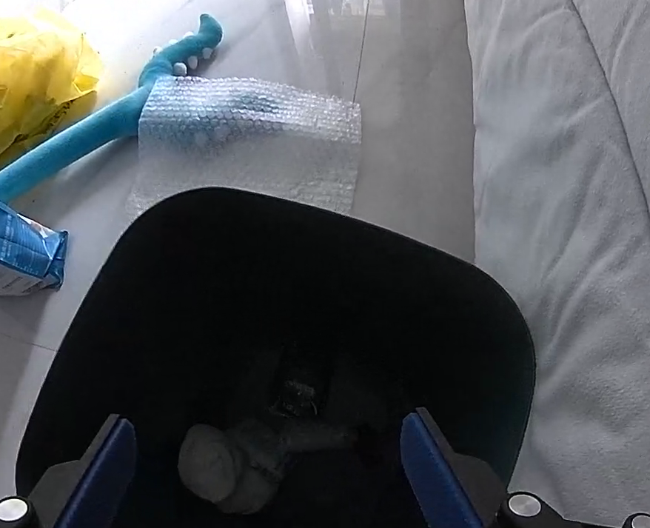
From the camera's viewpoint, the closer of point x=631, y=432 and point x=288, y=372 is point x=631, y=432.
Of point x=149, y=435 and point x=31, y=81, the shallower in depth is point x=149, y=435.
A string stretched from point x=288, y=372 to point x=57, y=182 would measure 18 in.
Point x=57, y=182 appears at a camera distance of 24 in.
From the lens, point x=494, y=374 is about 8 in away.
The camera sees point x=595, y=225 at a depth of 5 in.
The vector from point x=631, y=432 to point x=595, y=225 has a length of 3 in.
